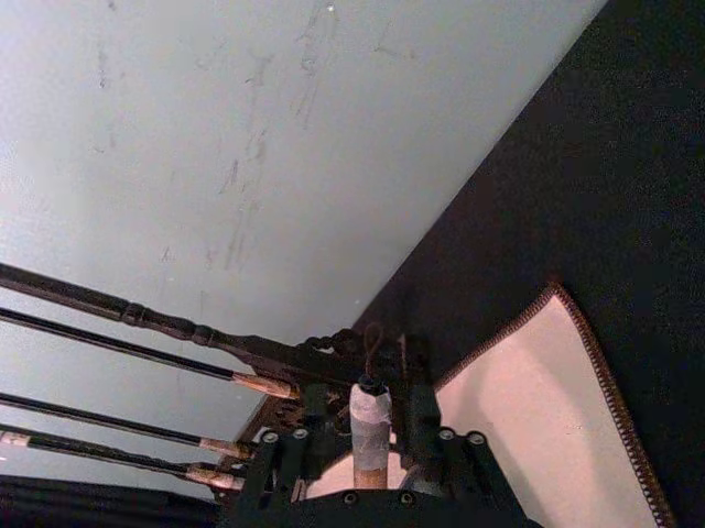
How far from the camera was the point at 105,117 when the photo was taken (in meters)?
0.34

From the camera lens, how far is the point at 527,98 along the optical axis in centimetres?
31.8

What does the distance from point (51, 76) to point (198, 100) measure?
0.11 m

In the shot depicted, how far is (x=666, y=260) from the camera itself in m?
0.18

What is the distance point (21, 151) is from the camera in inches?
14.17

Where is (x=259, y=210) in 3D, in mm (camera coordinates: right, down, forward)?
(-84, -50, 401)

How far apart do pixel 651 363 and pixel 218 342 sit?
22.0cm

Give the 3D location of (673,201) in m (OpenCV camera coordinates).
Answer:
(0.138, -0.027, 0.183)

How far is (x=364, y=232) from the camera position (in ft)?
1.38

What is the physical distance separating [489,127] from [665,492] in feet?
0.86

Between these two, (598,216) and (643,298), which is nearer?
(643,298)

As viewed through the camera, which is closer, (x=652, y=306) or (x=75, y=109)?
(x=652, y=306)

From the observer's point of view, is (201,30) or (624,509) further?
(201,30)

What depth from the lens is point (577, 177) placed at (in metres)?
0.24

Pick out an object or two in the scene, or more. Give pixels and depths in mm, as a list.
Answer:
- white end cap (369, 417): 141 mm

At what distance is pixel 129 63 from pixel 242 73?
80mm

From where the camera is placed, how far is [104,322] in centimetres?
53.9

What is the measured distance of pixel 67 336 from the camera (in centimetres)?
24.7
